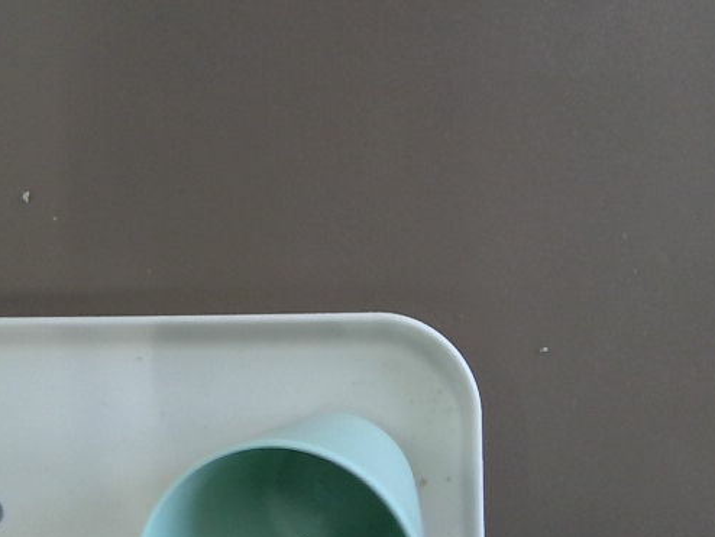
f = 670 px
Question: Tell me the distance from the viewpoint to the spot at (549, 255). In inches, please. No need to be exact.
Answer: Somewhere near 9 inches.

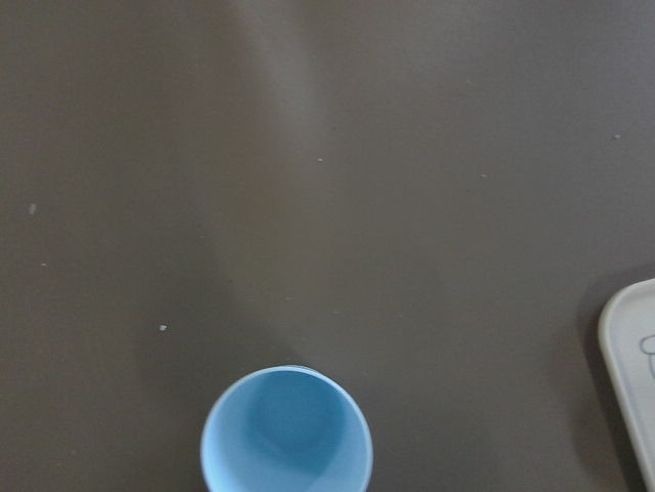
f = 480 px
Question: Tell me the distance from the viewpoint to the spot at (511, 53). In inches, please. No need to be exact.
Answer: Somewhere near 13 inches.

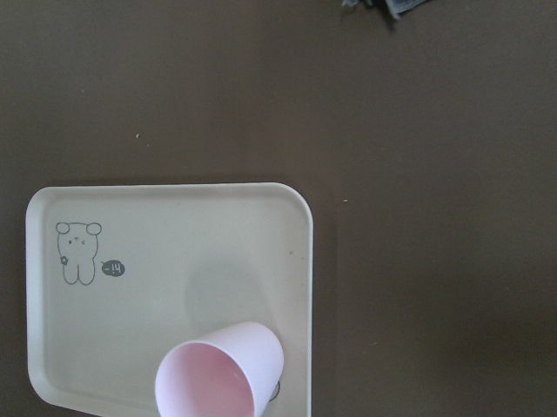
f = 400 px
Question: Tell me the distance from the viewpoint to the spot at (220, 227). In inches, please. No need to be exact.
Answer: Somewhere near 14 inches.

